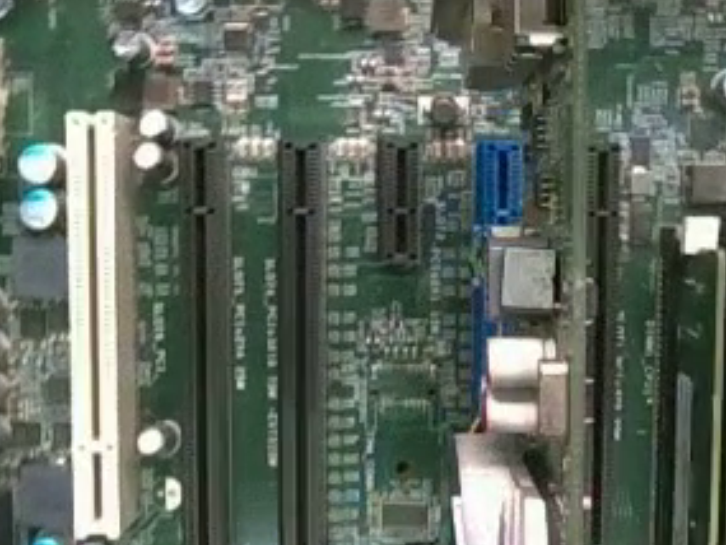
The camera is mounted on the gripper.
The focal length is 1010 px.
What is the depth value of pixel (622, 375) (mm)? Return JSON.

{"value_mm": 211}

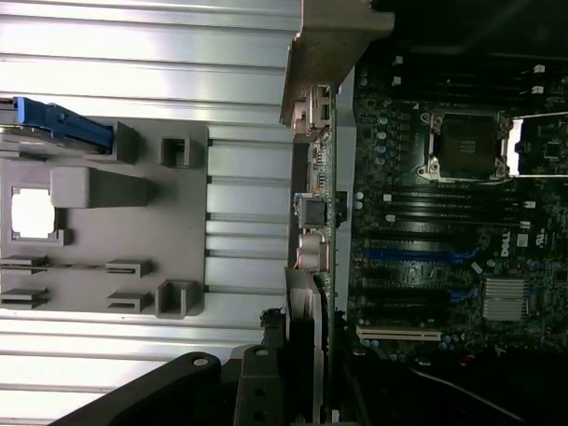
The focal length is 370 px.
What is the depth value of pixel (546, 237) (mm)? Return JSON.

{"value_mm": 387}

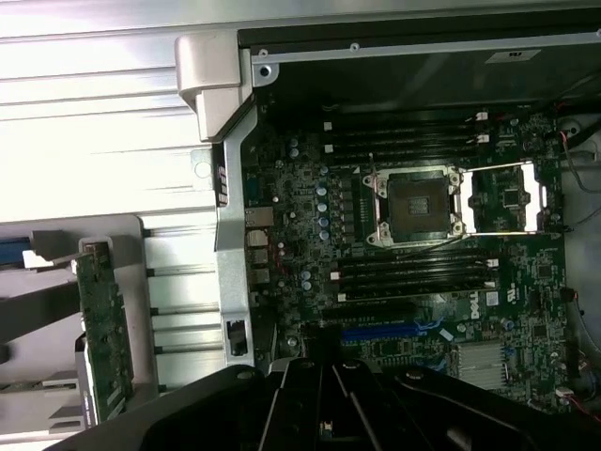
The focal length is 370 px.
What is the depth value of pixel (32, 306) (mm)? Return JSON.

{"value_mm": 289}

